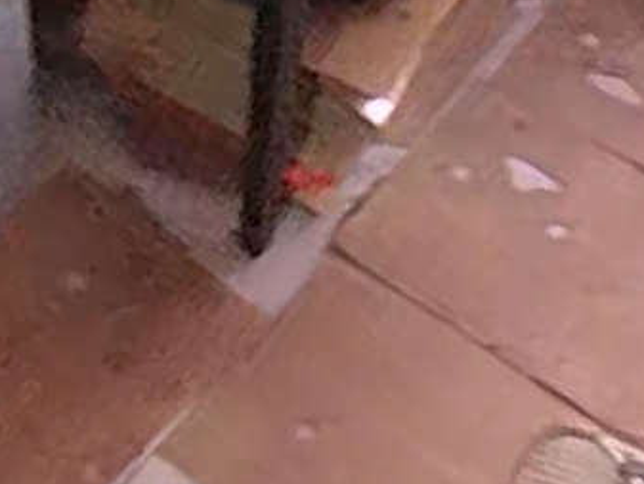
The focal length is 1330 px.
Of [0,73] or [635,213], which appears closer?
[0,73]

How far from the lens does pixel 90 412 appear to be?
1566 mm

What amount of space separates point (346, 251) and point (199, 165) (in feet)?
0.71

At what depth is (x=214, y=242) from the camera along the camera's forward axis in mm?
1665

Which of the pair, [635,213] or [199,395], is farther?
[635,213]

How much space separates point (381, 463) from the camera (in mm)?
1579

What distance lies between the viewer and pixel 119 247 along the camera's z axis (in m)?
1.66

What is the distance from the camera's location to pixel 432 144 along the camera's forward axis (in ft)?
5.79

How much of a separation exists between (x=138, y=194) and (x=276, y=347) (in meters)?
0.27

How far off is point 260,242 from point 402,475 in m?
0.33

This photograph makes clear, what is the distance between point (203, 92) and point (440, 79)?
0.34 m

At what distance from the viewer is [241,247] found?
5.454 feet

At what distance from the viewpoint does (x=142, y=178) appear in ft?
5.57

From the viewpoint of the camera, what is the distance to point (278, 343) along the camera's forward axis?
1604mm

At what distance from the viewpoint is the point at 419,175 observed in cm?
174.3

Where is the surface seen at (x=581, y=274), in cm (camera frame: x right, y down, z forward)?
(32.1, 4.1, 172.0)

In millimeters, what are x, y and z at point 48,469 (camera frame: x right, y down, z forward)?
(-316, 264, 1517)

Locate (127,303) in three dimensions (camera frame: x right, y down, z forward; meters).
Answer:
(-0.240, 0.075, 1.631)

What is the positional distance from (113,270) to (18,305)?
126mm

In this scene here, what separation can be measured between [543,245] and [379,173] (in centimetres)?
22.5
